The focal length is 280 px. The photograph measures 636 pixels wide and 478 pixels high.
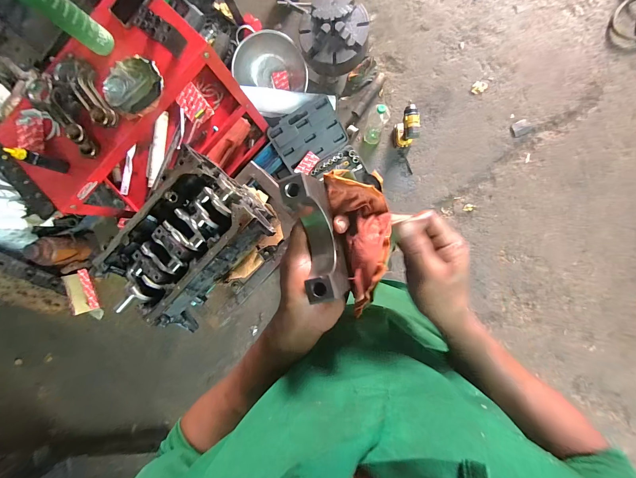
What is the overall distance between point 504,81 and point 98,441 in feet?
10.379

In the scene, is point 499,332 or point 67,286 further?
point 67,286

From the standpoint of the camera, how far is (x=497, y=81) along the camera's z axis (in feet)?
4.545

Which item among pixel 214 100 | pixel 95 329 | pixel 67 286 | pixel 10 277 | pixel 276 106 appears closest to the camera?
pixel 214 100

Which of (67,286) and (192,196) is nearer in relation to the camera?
(192,196)

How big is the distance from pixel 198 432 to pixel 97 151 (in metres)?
0.847

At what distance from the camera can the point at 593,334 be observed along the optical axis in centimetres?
132.9

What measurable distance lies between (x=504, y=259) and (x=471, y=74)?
93.9cm

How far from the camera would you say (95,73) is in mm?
800

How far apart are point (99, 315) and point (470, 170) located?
225.0cm

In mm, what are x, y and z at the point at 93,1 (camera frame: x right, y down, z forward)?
(-672, -710, 835)

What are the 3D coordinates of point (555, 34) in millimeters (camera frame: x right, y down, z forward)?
(1151, -987, 1351)

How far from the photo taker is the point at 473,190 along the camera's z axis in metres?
1.400

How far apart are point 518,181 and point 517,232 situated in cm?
25.3

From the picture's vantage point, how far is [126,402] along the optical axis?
6.412 feet

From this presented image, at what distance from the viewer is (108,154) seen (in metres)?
0.821

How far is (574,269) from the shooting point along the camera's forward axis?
134.8 cm

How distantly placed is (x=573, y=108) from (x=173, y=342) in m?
2.550

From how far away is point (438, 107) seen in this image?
139.7cm

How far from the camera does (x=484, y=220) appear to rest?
4.589 ft

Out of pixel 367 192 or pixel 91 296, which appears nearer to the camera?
pixel 367 192

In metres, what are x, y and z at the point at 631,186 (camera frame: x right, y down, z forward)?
(1.509, -0.253, 1.341)

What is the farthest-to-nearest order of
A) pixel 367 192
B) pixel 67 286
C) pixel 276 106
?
pixel 67 286
pixel 276 106
pixel 367 192
